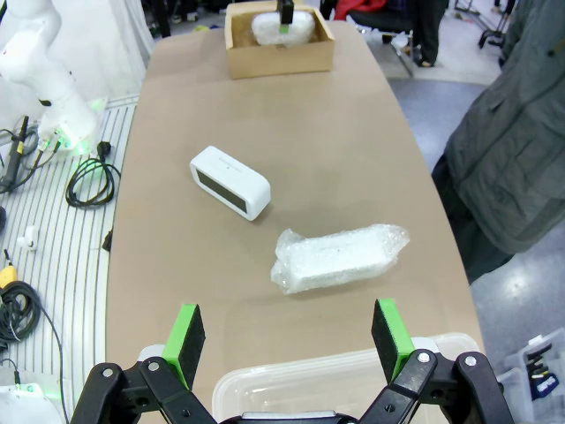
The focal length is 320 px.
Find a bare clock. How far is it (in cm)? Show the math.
Pixel: (229, 182)
Edge pixels: (195, 157), (266, 205)
Span in the image = √((266 − 195)² + (205 − 157)²) = 86 px
True span ≈ 14.0 cm
Depth = focal length × true span / span in the image = 320 × 14.0 / 86 = 52.1 cm
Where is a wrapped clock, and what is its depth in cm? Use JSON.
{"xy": [340, 258], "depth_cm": 41.8}
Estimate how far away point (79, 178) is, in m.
0.723
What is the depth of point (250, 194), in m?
0.475
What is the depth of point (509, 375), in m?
1.044
